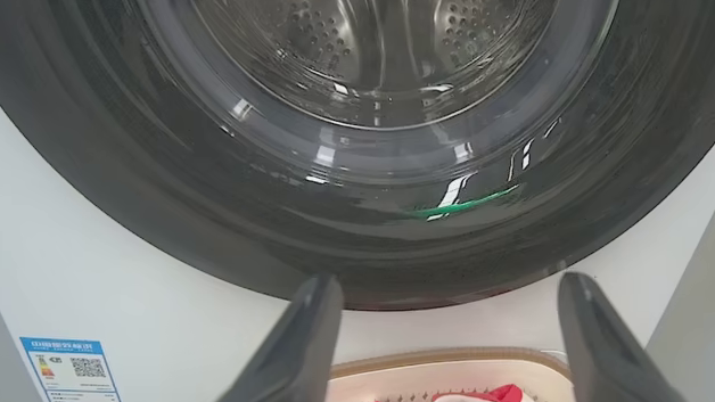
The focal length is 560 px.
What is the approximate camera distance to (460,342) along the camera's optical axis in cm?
51.6

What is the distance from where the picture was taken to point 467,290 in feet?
1.43

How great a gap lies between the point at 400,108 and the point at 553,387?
0.29 m

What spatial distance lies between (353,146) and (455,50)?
11.0 cm

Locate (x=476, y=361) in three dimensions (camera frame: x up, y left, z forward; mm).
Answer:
(-151, -112, 502)

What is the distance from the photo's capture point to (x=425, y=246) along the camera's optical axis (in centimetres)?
43.7

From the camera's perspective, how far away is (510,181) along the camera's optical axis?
429 millimetres

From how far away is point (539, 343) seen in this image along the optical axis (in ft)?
1.67

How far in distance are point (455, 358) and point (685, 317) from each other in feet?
1.58

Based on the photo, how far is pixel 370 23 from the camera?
426 millimetres

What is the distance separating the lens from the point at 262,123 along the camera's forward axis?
0.43m

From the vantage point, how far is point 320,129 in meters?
0.44

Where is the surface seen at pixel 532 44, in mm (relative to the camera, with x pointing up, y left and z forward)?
(120, -133, 411)

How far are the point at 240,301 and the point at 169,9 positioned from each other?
22.1cm

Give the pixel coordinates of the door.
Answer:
[700, 32]
